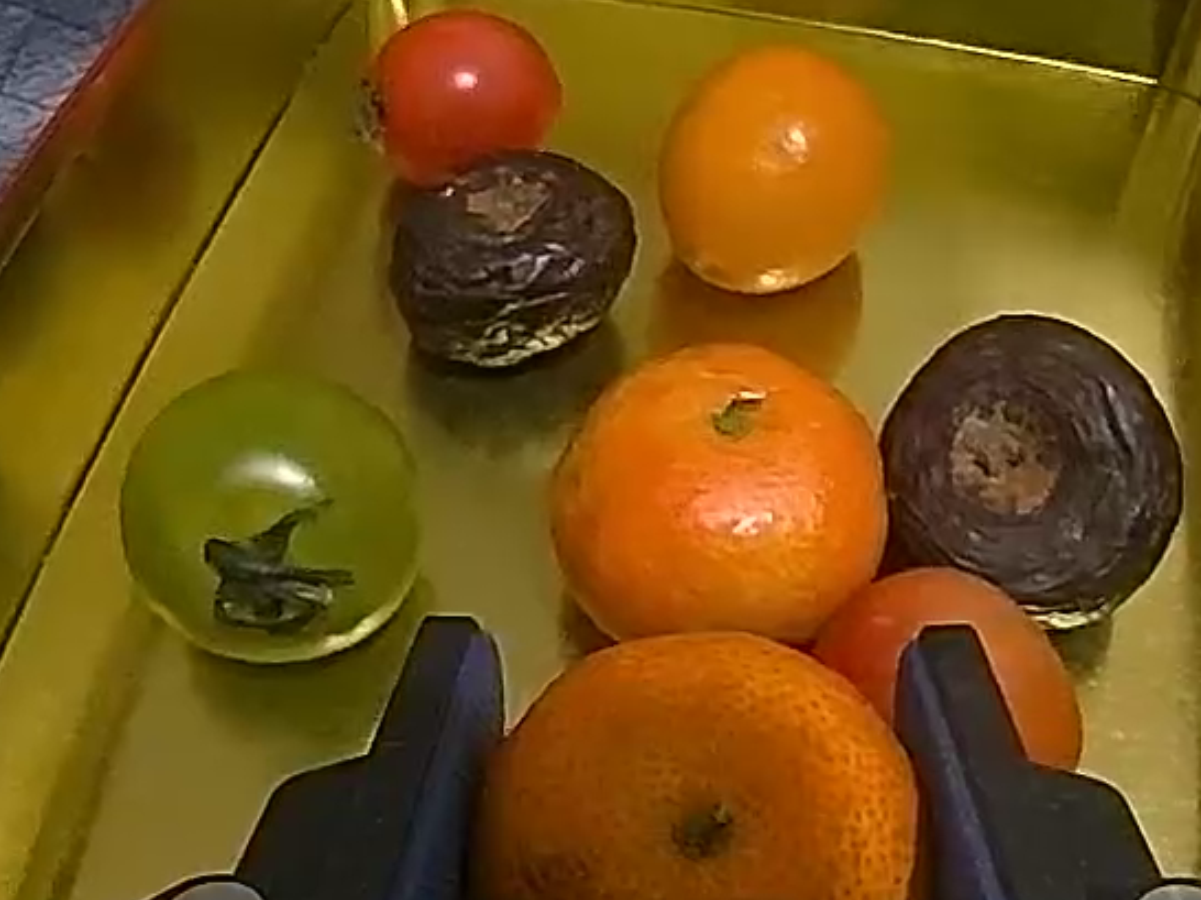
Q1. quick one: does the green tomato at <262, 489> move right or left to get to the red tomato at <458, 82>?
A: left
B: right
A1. B

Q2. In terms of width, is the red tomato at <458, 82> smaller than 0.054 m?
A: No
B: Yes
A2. B

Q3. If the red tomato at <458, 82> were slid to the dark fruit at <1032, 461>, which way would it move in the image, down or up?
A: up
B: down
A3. B

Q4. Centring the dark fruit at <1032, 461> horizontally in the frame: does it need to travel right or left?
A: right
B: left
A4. B

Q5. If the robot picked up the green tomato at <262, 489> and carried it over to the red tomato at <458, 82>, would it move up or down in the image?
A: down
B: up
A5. B

